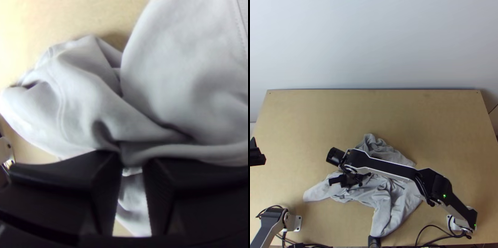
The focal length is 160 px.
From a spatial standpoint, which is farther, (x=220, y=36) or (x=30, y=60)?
(x=30, y=60)

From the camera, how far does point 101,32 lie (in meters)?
0.095

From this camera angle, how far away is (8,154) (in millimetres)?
214

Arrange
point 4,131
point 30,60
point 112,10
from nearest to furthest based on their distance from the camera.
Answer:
point 112,10
point 30,60
point 4,131

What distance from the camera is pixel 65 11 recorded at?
97 mm

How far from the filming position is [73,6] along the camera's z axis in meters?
0.094

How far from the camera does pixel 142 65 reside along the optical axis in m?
0.076

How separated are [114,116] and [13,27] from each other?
168 millimetres

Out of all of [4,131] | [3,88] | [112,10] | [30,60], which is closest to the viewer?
[112,10]

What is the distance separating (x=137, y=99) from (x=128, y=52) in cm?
2.6

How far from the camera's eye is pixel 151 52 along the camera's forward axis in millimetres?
72

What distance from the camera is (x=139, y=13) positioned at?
0.082 meters

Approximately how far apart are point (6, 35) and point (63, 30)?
10.6 centimetres

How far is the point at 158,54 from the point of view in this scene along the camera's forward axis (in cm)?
7.2

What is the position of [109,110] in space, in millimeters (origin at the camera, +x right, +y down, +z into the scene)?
(-7, -6, 78)

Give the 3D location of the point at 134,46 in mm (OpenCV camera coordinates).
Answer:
(5, -39, 74)

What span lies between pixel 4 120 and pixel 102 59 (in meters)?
0.207

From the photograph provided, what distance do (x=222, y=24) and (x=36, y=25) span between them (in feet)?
0.500

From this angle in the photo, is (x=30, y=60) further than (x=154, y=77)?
Yes

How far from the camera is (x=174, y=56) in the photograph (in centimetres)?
6.9

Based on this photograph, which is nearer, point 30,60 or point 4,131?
point 30,60

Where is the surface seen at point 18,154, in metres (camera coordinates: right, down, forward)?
(-0.169, 0.055, 0.210)
